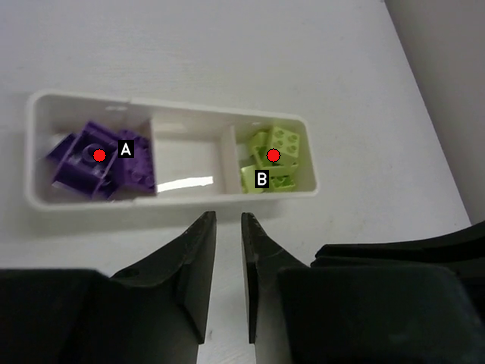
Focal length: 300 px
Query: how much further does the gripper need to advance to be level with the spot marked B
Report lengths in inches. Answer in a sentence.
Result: Only counting the approach direction, the spot marked B is forward of the fingertip plane by 5.8 in.
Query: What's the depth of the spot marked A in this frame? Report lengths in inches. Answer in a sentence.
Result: The distance from the camera to the spot marked A is 9.3 in.
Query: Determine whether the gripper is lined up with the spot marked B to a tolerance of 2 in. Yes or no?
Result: no
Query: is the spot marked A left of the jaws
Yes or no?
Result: yes
